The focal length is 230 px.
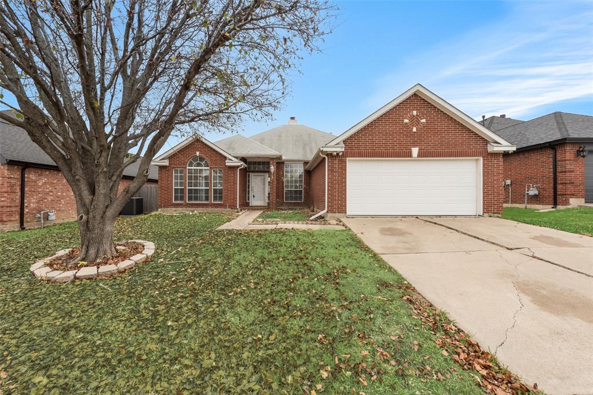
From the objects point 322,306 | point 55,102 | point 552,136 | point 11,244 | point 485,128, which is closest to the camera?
point 322,306

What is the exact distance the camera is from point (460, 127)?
9.08 metres

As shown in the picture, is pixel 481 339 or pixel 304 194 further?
pixel 304 194

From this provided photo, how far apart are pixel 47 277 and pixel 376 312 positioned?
4989 mm

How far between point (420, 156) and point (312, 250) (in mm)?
6434

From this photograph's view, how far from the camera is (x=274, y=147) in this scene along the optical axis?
16672 mm

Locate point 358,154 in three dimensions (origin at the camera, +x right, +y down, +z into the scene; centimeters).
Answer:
(241, -166, 907)

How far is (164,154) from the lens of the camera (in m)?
12.8

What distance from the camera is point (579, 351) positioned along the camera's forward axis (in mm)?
2084

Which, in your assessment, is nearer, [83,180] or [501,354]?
[501,354]

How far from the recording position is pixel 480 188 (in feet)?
29.2

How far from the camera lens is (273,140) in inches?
692

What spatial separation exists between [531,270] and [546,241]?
8.78 ft

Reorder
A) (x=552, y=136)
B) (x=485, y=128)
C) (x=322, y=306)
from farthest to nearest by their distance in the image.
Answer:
(x=552, y=136), (x=485, y=128), (x=322, y=306)

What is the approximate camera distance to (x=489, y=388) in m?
1.74

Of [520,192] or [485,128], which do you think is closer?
[485,128]

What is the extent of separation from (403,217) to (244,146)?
10424 mm

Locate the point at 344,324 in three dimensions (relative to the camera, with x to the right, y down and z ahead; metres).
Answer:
(0.52, 1.37, 2.53)

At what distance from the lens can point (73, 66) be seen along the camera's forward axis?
4.60 meters

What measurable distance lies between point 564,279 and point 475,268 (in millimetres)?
1074

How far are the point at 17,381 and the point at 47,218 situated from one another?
11879 millimetres

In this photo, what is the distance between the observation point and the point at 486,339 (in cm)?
226

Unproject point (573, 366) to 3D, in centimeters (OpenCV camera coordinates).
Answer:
(228, 139, 193)
